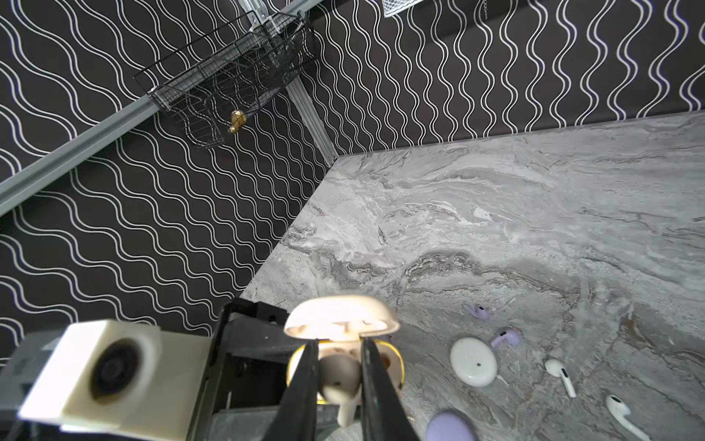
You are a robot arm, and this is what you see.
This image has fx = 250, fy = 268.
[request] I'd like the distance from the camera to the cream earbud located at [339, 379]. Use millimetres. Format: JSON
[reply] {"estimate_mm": 75}
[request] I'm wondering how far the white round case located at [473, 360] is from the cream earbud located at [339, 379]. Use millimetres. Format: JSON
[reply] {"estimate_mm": 286}
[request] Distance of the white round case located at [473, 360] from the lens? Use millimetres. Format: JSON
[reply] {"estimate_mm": 287}
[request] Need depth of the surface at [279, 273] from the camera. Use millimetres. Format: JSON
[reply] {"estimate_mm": 579}
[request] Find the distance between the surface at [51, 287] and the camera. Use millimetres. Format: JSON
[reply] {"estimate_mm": 399}
